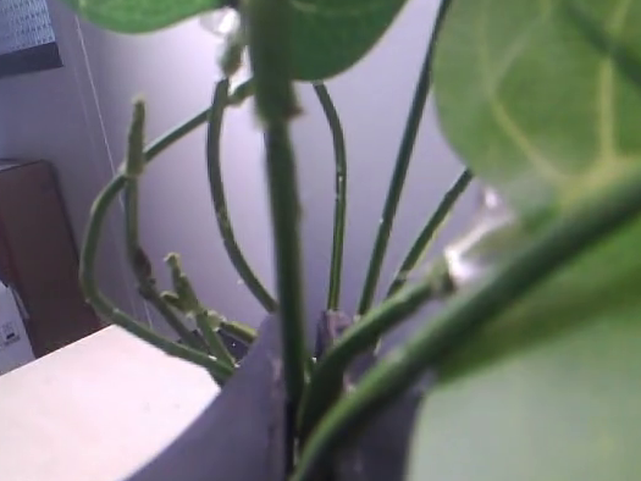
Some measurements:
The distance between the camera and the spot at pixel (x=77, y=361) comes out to 0.82 m.
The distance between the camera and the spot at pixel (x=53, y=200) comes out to 1.76 m.
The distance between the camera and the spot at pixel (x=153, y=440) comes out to 0.62 m.
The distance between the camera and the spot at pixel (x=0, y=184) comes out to 1.63 m.
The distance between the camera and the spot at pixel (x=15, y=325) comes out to 1.60 m.
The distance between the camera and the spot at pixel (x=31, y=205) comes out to 1.70 m.
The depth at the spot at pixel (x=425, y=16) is 0.79 m.
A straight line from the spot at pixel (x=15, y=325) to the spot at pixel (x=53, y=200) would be 0.37 m long.
